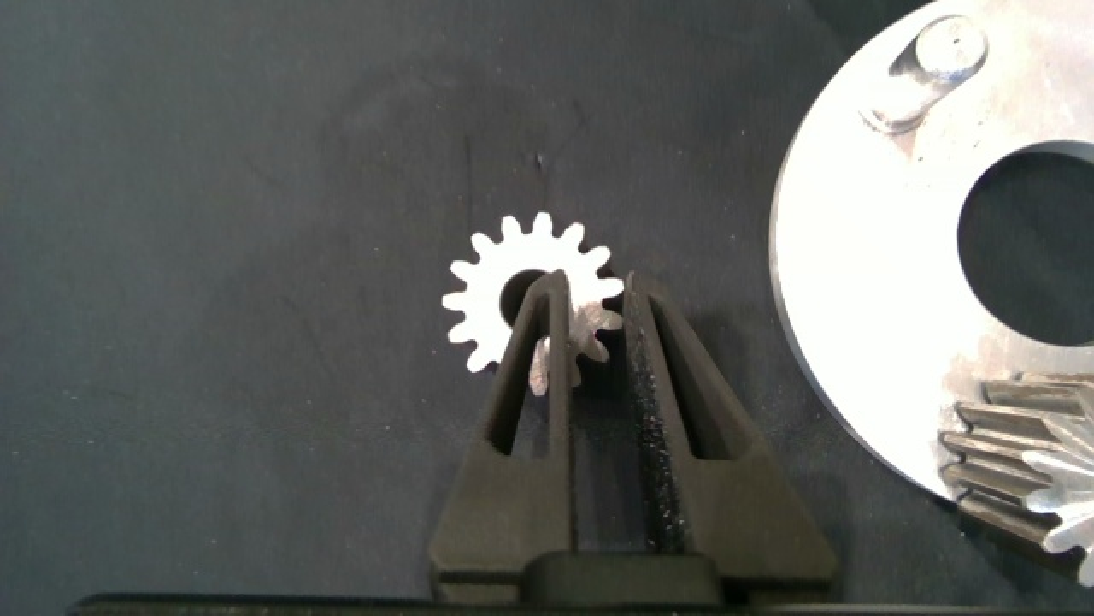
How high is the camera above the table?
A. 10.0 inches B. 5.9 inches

B

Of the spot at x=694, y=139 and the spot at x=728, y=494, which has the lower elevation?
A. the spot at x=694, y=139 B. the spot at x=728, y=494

A

